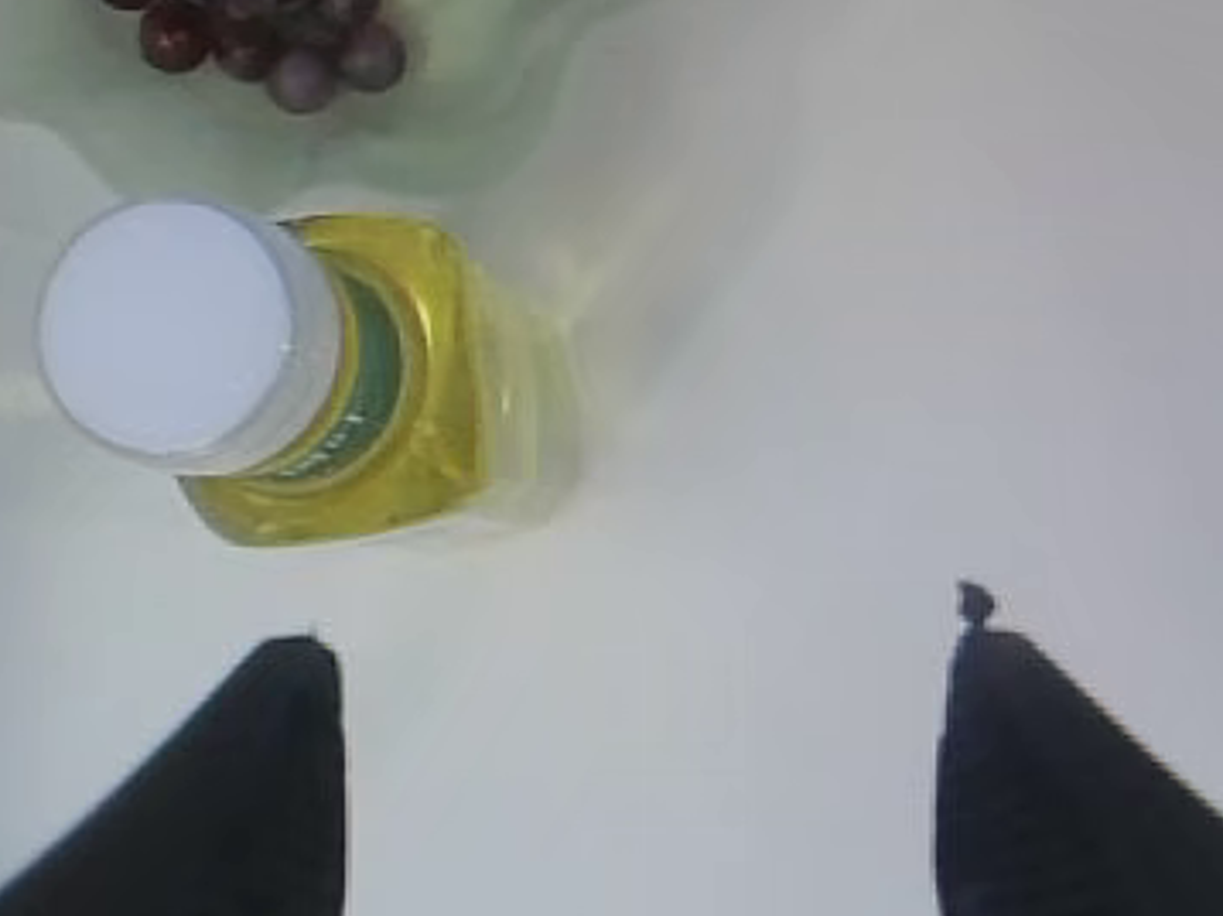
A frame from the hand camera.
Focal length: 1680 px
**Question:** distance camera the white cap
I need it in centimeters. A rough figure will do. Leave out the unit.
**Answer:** 24

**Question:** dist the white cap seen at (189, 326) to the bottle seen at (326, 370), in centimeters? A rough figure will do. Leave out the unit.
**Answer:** 2

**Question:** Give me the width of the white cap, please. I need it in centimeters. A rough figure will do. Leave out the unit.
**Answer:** 4

